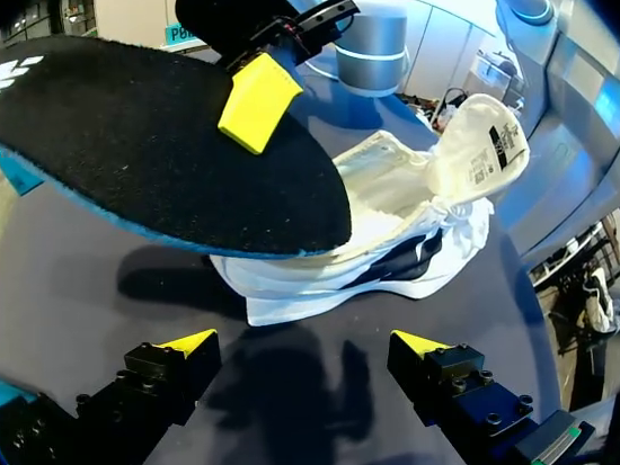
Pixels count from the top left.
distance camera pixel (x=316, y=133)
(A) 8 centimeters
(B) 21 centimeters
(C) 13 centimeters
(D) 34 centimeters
D
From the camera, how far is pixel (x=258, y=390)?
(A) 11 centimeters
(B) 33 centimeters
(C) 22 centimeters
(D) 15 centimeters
D
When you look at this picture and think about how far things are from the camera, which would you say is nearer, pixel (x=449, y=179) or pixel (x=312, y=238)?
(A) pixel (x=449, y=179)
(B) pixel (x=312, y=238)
B
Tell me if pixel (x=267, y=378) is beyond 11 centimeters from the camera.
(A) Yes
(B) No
A
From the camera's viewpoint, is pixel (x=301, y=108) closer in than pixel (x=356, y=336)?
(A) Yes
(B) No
B
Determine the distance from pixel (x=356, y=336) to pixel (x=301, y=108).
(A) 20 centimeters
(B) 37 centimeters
B
